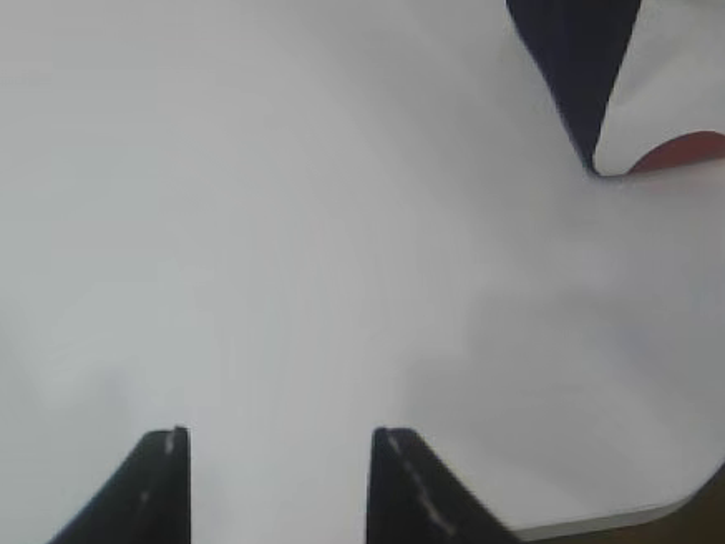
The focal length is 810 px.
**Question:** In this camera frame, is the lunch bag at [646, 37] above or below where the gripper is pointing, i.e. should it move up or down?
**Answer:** Up.

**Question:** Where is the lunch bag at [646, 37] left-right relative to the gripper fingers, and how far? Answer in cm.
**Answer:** Right 15.3 cm.

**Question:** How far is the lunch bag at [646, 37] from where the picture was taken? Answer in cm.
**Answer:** 34.0 cm.

